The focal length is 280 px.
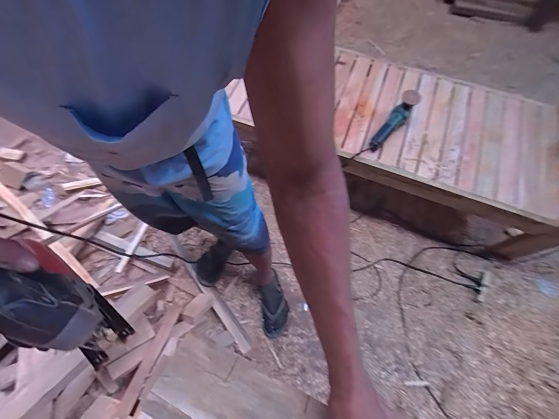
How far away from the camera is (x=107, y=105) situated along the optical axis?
238 mm

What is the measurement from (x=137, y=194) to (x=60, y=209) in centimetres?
90.3

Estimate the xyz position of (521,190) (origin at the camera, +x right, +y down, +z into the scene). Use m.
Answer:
(1.138, -0.088, 1.333)

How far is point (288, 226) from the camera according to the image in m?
0.331

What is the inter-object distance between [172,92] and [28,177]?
5.487ft

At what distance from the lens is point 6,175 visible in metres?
1.388

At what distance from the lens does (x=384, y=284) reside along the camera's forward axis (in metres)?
1.295

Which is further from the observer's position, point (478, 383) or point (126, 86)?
point (478, 383)

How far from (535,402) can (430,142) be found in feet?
3.388

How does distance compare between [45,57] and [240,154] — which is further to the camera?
[240,154]

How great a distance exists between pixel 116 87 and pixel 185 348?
1.339ft

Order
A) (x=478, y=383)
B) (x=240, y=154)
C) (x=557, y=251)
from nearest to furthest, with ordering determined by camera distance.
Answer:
(x=240, y=154) < (x=478, y=383) < (x=557, y=251)

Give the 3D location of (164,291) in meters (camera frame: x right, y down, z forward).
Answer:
(-0.457, 0.327, 1.128)

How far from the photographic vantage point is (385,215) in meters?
1.453

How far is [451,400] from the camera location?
1.097m

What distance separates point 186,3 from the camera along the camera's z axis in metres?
0.168

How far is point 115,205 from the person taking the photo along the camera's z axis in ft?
4.419

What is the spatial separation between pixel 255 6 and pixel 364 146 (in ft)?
3.324

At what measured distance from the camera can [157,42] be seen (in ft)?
0.620

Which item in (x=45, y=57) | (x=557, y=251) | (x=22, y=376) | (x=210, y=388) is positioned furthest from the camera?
(x=557, y=251)

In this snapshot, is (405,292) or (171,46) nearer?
(171,46)

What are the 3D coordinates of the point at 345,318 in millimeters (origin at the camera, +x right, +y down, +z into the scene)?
(75, 125, 322)

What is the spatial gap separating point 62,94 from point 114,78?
47 millimetres
